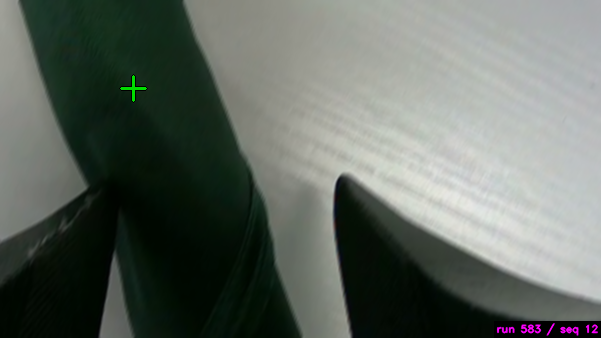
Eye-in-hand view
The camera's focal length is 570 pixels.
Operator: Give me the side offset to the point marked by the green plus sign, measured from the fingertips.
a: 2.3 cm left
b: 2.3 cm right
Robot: a: 2.3 cm left
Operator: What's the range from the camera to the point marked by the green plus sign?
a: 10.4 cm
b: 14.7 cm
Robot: b: 14.7 cm
